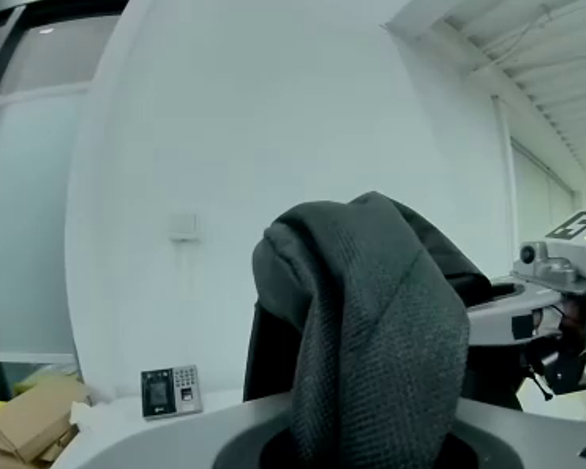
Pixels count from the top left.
For this image, determine the depth of the spot at (473, 229).

approximately 114.9 centimetres

Please compare the spot at (406, 169) and the spot at (523, 146) and say which is nearer to the camera.

the spot at (406, 169)

farther from camera: the spot at (425, 146) or the spot at (207, 376)?

the spot at (425, 146)

What's the 3D distance the spot at (523, 146) to the spot at (176, 348)?

approximately 330.0 centimetres

